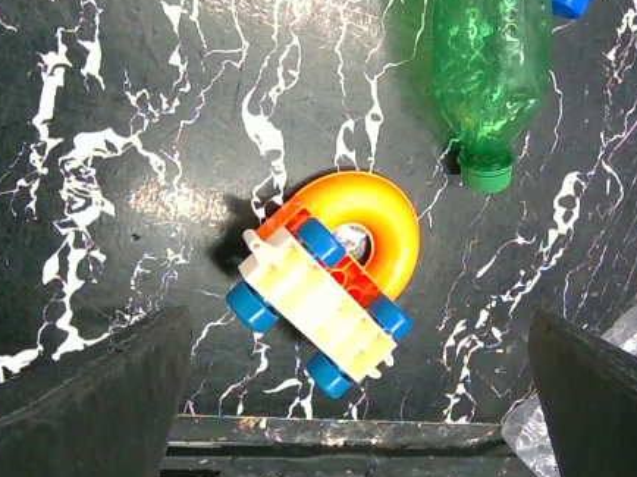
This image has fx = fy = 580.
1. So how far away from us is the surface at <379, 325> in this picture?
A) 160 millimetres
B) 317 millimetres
B) 317 millimetres
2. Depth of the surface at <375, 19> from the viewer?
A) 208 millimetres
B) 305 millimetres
B) 305 millimetres
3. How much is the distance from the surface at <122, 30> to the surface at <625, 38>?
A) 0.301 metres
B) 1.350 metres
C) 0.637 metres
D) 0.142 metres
A) 0.301 metres
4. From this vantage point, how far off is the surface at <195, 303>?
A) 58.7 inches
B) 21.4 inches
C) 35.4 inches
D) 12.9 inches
D) 12.9 inches
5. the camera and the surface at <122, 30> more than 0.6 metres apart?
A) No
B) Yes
A) No
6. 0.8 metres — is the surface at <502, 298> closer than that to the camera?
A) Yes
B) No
A) Yes
